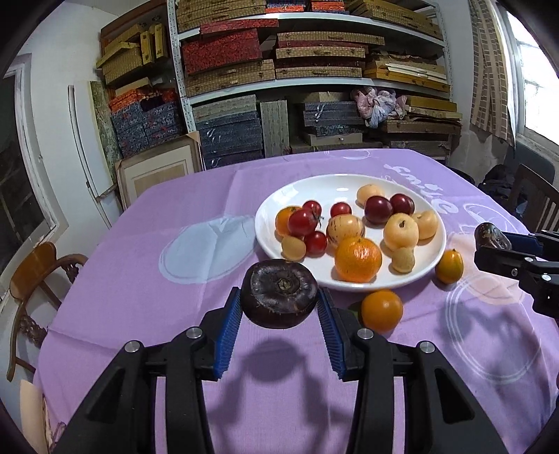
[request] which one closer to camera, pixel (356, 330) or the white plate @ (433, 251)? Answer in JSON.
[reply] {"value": "pixel (356, 330)"}
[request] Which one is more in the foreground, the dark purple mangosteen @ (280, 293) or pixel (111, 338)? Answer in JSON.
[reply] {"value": "dark purple mangosteen @ (280, 293)"}
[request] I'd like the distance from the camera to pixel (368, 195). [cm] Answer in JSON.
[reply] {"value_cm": 30.8}
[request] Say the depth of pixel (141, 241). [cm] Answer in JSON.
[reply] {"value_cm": 35.2}
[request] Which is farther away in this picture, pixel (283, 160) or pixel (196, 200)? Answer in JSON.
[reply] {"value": "pixel (283, 160)"}
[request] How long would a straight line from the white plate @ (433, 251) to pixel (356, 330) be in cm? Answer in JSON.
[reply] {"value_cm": 19.7}
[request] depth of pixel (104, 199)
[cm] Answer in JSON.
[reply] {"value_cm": 105.8}
